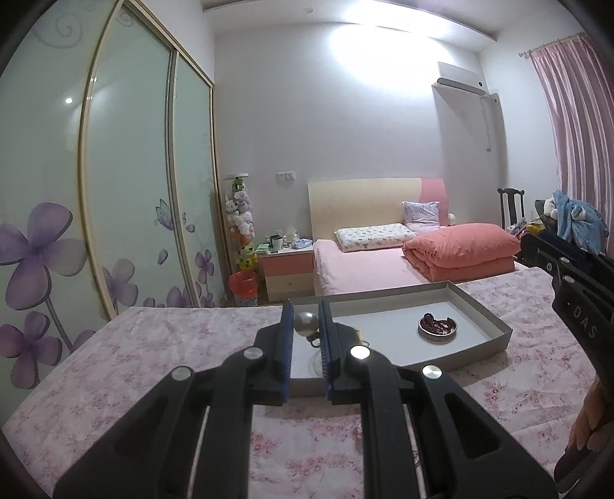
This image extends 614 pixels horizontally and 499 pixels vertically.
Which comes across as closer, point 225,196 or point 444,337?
point 444,337

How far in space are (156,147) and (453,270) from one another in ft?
6.140

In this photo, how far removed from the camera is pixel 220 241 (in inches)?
85.04

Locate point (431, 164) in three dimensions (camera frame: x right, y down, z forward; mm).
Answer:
(1337, -920, 2163)

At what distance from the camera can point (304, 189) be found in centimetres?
221.0

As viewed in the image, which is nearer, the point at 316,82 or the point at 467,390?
the point at 467,390

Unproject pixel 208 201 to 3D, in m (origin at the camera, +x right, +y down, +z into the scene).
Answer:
(-0.870, -0.437, 1.941)

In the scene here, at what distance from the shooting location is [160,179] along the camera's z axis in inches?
47.63

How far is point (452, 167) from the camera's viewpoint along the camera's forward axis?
2166 millimetres

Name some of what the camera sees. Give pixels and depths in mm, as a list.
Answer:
- silver pearl pendant (306, 323): 113 mm
- pink floral cloth (154, 357): 297 mm
- grey tray (486, 313): 289 mm

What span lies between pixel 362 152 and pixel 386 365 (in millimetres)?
2357

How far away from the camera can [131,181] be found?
0.923m

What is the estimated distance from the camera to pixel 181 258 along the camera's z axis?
4.711 ft

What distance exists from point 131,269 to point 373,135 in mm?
2298

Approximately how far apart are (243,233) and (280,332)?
2066mm

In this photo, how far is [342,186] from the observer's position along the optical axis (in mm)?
2153

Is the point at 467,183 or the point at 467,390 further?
the point at 467,183

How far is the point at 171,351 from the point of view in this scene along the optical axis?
1.045 ft
